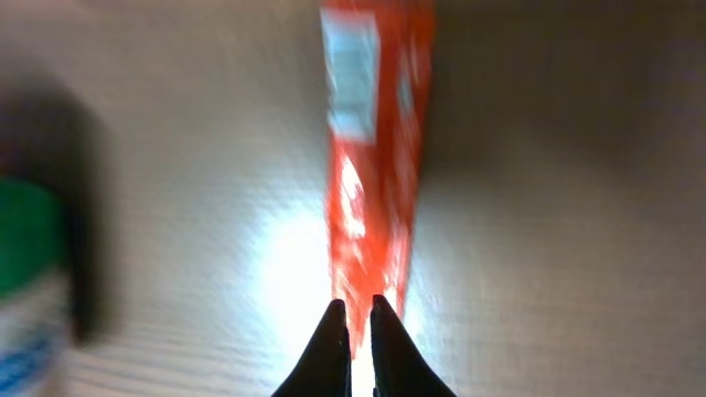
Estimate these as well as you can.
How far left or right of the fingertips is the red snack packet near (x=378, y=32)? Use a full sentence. The sideways correction needed to align the end effector with the red snack packet near (x=378, y=32) is 0.9 cm to the right.
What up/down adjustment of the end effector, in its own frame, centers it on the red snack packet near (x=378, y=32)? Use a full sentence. The gripper's vertical error to the red snack packet near (x=378, y=32), expressed in its own frame, is 7.2 cm up.
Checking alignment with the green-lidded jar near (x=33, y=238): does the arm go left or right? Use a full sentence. To grasp the green-lidded jar near (x=33, y=238), the jaws have to slide left.
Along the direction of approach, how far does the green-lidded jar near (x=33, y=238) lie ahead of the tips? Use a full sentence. Along the tool axis, the green-lidded jar near (x=33, y=238) sits beyond the tool tip by 3.0 cm.
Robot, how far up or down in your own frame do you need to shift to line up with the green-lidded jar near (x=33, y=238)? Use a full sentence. The gripper's vertical error to the green-lidded jar near (x=33, y=238), expressed in its own frame, is 0.9 cm up.
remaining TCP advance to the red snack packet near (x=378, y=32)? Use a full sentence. The forward offset of the red snack packet near (x=378, y=32) from the gripper's fingertips along the gripper's axis is 4.9 cm.
